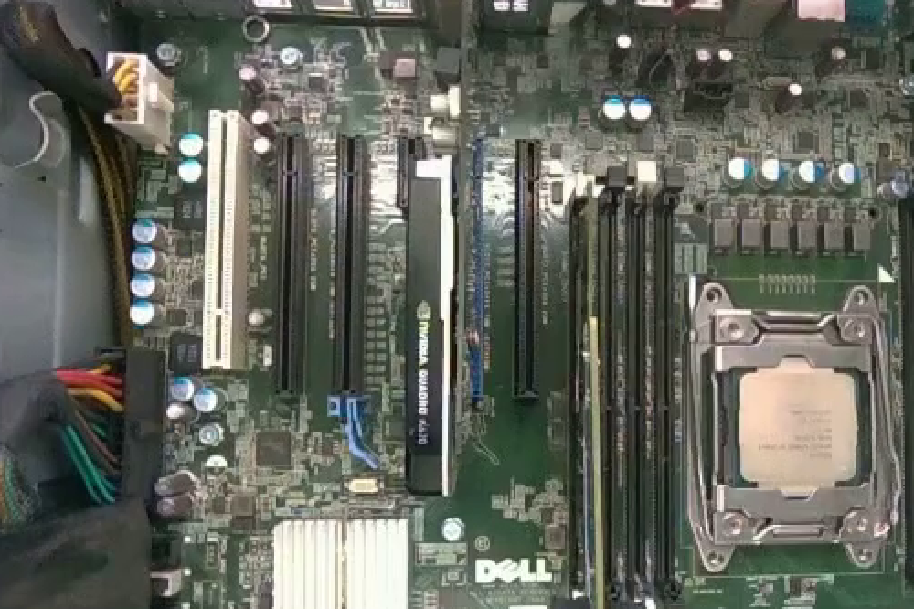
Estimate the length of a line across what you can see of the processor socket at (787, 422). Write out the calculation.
Real span ≈ 7.7 cm
Endpoints: (687, 426), (891, 419)
Span in pixels = √((891 - 687)² + (426 - 419)²) = 204 px
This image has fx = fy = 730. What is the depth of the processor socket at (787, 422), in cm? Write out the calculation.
Distance from the camera = focal length · real span / span in pixels = 730 · 7.7 / 204 = 27.6 cm
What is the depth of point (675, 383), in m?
0.261
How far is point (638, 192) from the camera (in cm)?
24.7
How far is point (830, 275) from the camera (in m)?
0.267
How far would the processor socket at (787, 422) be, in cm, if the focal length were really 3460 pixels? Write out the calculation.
Distance from the camera = focal length · real span / span in pixels = 3460 · 7.7 / 204 = 130.6 cm
